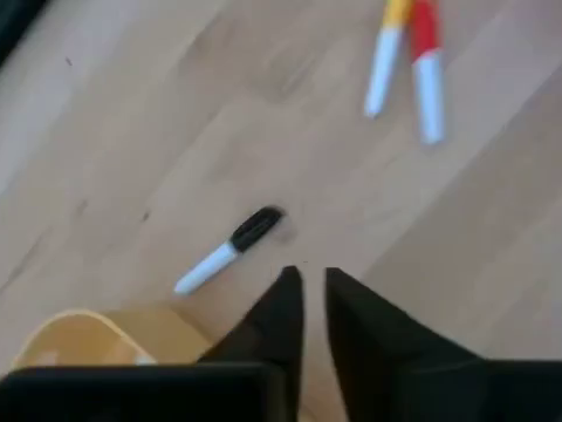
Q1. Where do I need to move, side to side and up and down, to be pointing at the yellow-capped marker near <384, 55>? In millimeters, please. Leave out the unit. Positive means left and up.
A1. (-58, 68)

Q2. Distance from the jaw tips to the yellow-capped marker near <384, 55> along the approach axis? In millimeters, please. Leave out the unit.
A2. 157

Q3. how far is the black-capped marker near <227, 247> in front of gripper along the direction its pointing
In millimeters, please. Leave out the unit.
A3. 124

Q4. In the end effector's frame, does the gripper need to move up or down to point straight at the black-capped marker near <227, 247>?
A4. down

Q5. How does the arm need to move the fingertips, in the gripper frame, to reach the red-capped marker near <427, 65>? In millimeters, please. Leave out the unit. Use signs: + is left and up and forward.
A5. (-82, 63, 149)

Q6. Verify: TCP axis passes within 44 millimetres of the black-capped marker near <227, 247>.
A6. no

